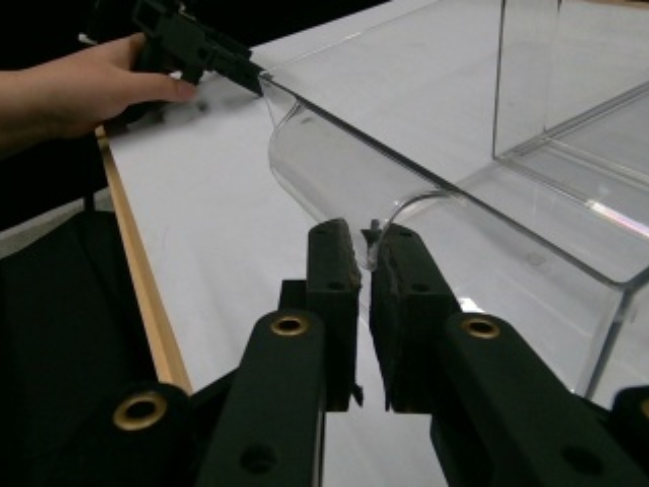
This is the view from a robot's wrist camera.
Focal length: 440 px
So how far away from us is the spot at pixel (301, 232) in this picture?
253 millimeters
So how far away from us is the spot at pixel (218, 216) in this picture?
282 millimeters
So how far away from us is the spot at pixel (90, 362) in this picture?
269 millimeters
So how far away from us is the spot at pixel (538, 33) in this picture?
226 millimeters
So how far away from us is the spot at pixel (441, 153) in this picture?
278 millimeters
